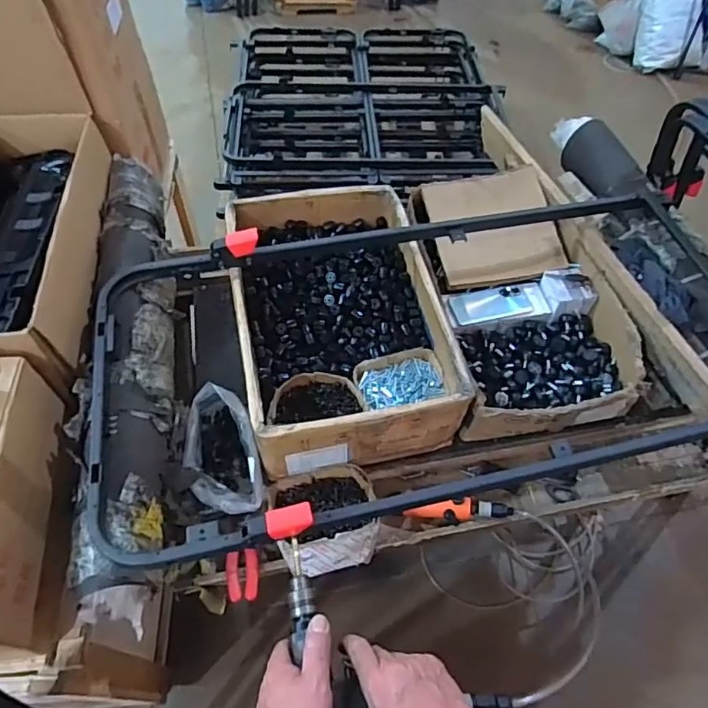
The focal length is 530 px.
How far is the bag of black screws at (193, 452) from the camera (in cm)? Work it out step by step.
Opposite edges: (207, 383), (239, 514)
True size ~ 22.8 cm
Size in the image = sqrt((239 - 207)**2 + (514 - 383)**2) = 135 px
Distance from the camera = focal length * true size / size in the image = 530 * 22.8 / 135 = 89.5 cm
